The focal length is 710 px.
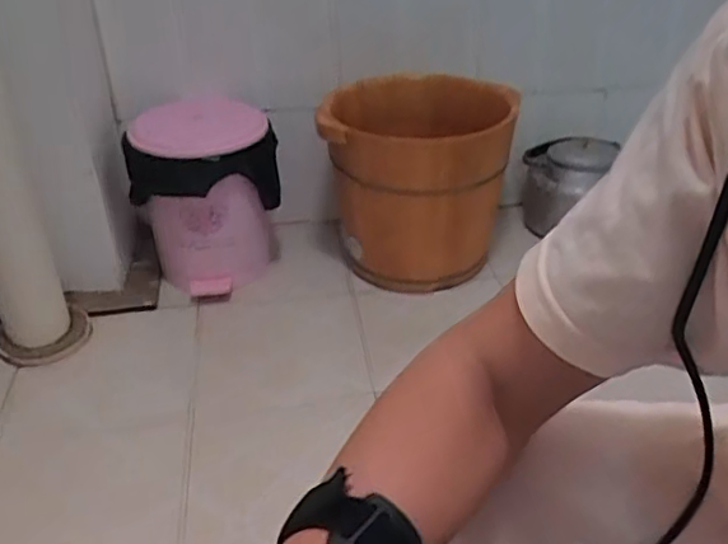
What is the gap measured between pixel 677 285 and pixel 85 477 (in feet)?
3.09

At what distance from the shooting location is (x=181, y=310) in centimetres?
138.9

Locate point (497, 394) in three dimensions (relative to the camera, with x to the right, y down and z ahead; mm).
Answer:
(68, 63, 363)

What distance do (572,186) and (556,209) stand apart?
5.7 centimetres

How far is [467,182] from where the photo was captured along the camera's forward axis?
4.338 ft

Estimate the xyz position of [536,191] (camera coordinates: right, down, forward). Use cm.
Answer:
(38.4, -18.0, 158.0)

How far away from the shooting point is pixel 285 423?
1106 millimetres

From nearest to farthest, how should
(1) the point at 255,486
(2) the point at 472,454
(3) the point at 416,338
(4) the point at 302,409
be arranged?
(2) the point at 472,454
(1) the point at 255,486
(4) the point at 302,409
(3) the point at 416,338

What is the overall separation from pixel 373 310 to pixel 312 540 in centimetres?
117.2

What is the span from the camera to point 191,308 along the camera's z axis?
1.40 meters

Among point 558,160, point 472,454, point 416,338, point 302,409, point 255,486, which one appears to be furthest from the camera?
point 558,160

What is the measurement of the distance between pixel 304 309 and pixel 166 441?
1.340 ft

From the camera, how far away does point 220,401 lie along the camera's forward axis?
1.16m

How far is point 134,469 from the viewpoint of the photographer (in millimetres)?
1045

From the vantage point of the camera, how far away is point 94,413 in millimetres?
1089

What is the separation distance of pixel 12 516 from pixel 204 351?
40.5cm

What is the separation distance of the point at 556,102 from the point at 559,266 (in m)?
1.42

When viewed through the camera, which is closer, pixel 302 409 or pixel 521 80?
pixel 302 409

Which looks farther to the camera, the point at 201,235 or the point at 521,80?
the point at 521,80

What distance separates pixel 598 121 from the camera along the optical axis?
172.5 cm

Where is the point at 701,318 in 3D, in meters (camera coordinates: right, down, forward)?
(0.149, 0.020, 0.313)

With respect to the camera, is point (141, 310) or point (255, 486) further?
point (141, 310)

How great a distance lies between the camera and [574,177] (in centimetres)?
150.1
